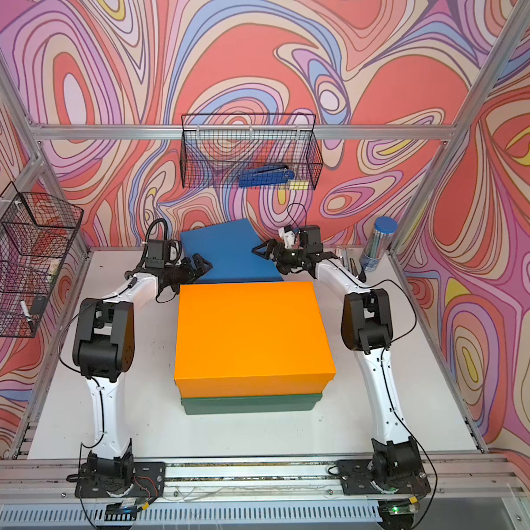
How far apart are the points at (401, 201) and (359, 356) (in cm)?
68.1
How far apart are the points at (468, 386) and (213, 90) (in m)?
1.063
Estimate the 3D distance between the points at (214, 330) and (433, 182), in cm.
84.7
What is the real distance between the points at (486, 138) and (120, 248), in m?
1.178
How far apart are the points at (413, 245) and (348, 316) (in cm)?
63.5
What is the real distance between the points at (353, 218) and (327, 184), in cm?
18.8
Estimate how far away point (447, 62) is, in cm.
79.8
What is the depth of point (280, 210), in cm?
115.1
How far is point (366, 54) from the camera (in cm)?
79.8
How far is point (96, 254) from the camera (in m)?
1.235
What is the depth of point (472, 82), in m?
0.828
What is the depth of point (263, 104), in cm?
88.4
